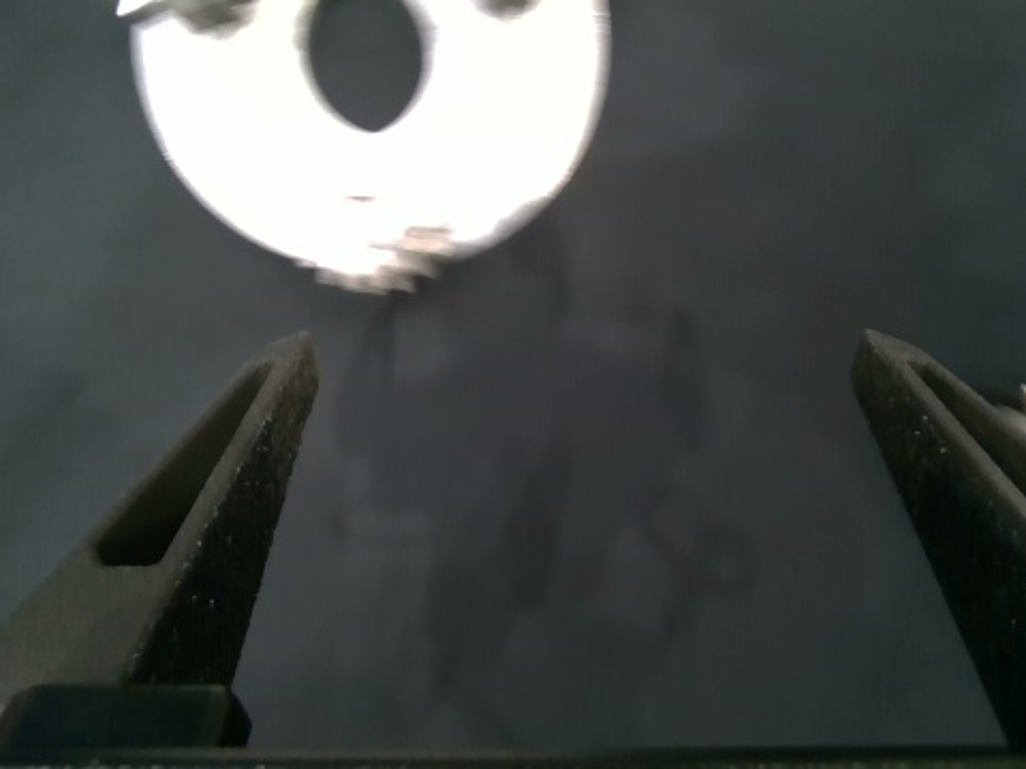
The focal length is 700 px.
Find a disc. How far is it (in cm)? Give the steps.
Pixel: (234, 148)
Edges: (159, 146), (586, 146)
Apparent span = 586 − 159 = 427 px
Physical span ≈ 14.0 cm
Distance = focal length × physical span / apparent span = 700 × 14.0 / 427 = 23.0 cm
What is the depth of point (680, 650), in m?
0.267
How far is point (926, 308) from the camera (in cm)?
23.9
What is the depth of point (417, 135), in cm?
22.2
